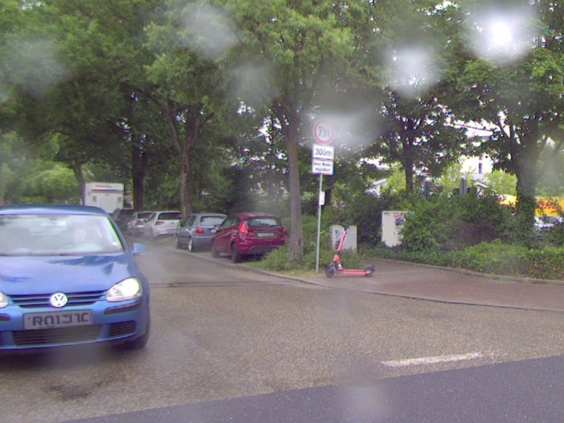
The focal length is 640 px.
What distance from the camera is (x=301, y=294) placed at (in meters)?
10.7

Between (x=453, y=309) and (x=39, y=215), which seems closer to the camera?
(x=39, y=215)

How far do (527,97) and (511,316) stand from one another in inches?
384

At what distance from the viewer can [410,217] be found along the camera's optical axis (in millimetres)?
18102

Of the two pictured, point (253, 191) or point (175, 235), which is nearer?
point (175, 235)

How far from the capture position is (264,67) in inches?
535

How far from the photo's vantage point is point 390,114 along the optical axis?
2117 cm

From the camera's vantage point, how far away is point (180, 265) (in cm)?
1595

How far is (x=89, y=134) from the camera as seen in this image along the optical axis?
4382 centimetres

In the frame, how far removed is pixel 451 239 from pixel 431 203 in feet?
6.61

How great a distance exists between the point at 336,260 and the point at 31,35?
17.0 metres

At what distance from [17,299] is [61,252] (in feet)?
1.87

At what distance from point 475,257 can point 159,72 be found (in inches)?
330

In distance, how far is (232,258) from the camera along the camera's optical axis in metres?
18.5

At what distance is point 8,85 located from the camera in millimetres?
27904

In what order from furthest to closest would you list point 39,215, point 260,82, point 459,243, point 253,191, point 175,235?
1. point 253,191
2. point 175,235
3. point 459,243
4. point 260,82
5. point 39,215

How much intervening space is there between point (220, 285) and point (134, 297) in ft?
17.3

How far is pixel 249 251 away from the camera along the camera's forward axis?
2078cm

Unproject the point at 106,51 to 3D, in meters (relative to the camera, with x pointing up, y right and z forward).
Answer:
(5.63, -6.24, 24.91)

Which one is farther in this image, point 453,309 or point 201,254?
point 201,254

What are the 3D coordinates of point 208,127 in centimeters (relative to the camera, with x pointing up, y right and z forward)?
(529, -464, 4348)

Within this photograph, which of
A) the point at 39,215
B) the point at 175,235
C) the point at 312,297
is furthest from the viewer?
the point at 175,235

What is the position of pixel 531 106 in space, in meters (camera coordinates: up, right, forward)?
(2.82, 6.91, 16.92)
